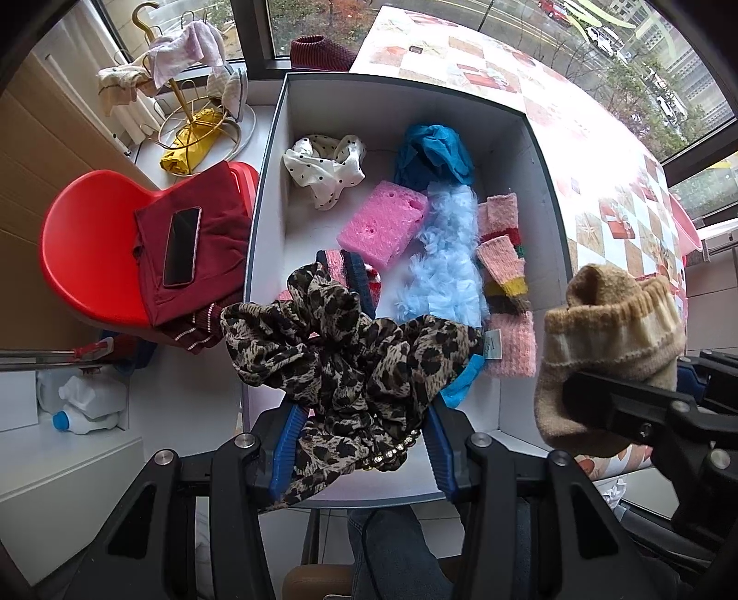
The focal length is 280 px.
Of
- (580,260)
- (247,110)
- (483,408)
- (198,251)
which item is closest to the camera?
(483,408)

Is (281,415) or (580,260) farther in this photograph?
(580,260)

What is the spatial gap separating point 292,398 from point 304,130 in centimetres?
23.4

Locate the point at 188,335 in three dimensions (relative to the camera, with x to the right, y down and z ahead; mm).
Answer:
(-325, 38, 459)

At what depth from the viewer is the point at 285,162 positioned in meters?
0.179

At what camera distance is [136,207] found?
0.427m

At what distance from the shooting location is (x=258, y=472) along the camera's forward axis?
6.7 centimetres

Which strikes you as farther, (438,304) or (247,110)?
(247,110)

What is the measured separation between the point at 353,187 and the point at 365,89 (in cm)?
9.5

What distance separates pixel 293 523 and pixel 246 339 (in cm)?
91.3

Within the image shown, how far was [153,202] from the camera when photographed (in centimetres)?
45.8

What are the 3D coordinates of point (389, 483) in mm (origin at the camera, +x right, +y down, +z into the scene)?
(17, 102, 150)

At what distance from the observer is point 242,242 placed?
0.460 meters

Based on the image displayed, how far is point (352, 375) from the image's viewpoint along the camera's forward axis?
10.4 centimetres

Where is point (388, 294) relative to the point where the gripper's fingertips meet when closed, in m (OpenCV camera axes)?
(0.023, -0.052, 0.106)

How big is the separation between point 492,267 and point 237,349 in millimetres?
181

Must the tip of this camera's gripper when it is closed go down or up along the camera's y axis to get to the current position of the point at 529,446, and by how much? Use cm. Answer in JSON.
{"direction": "down", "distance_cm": 6.8}

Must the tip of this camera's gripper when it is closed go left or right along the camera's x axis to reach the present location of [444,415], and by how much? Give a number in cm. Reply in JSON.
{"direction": "right", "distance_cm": 2.9}

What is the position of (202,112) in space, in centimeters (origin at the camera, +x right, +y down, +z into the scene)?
(-57.3, -72.7, 70.1)

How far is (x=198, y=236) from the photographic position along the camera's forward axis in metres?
0.465

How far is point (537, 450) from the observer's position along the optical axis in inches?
6.53

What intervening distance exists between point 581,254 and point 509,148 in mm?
171

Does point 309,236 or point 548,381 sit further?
point 309,236

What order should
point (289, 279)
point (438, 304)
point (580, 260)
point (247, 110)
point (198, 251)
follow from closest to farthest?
point (289, 279) < point (438, 304) < point (580, 260) < point (198, 251) < point (247, 110)

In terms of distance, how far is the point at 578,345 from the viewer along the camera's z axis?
0.252 ft

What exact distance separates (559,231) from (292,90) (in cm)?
22.7

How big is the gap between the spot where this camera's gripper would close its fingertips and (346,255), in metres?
0.098
